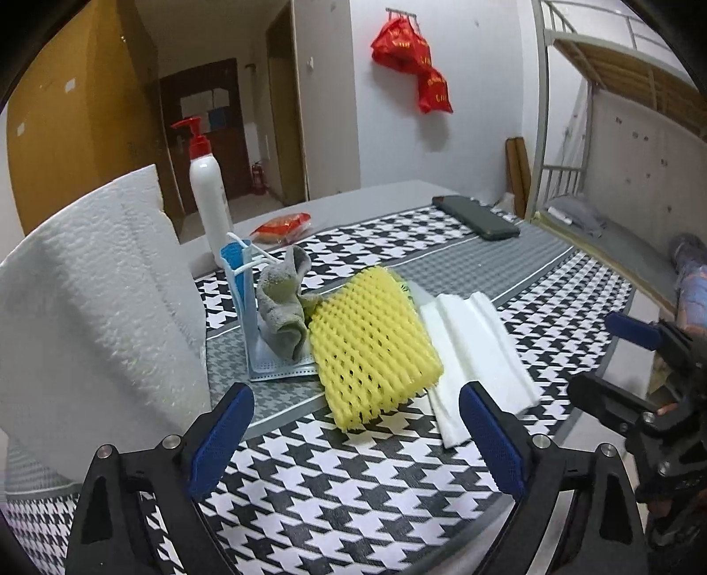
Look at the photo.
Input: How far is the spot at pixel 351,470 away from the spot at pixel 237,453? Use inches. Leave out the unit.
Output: 3
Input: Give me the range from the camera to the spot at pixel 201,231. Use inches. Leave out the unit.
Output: 100
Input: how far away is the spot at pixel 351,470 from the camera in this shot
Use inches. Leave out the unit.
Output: 5
